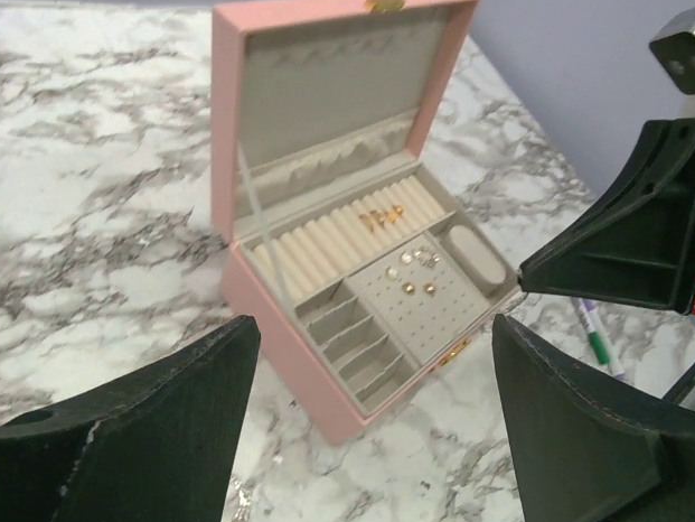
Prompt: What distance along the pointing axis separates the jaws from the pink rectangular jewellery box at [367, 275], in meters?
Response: About 0.18 m

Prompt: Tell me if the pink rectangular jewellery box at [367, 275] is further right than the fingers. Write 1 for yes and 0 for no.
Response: 0

